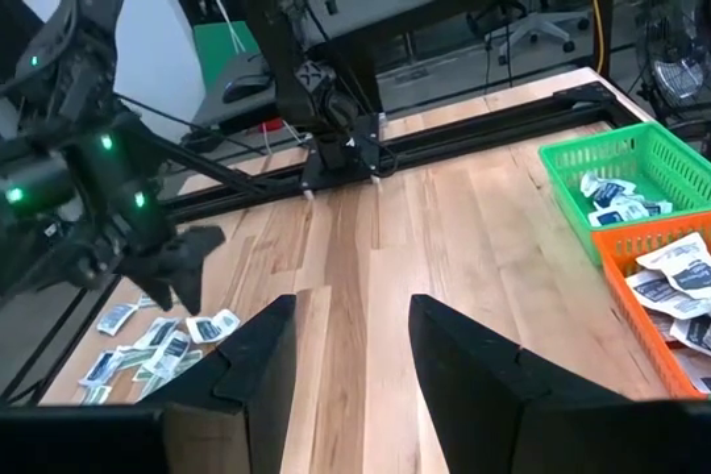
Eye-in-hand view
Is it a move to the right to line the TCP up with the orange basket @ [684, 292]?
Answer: yes
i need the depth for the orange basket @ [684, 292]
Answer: 30.4 cm
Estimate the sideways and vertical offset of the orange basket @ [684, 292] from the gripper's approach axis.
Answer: 25.2 cm to the right and 8.9 cm down
